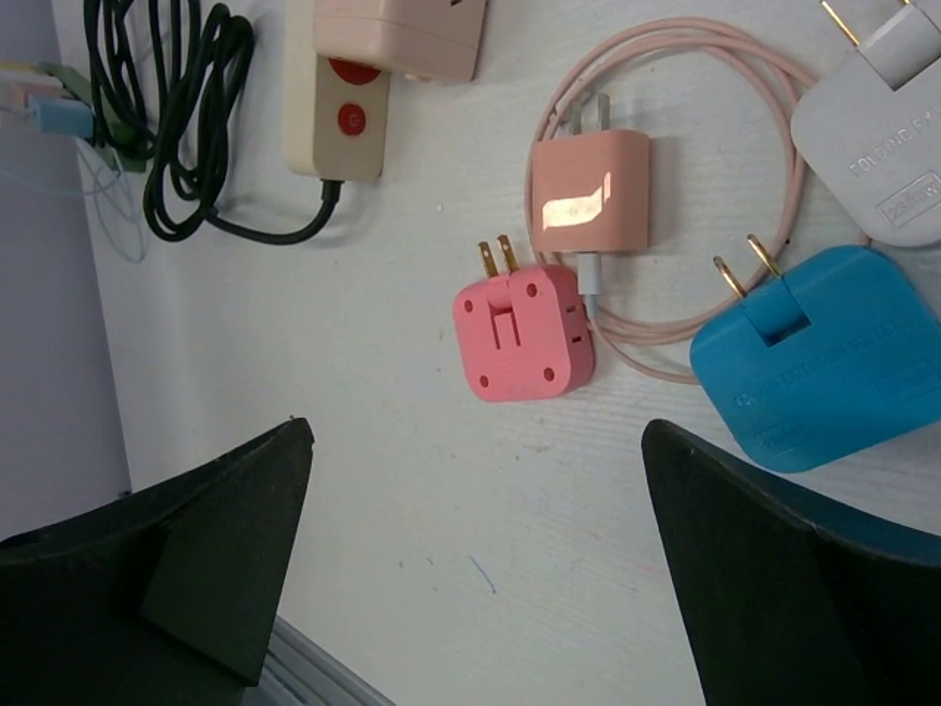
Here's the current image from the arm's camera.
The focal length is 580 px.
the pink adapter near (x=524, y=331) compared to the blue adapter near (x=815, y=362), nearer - The blue adapter
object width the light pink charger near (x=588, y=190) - 4.5 cm
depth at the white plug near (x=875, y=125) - 15.3 cm
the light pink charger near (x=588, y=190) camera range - 20.7 cm
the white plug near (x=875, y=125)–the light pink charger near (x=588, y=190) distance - 8.6 cm
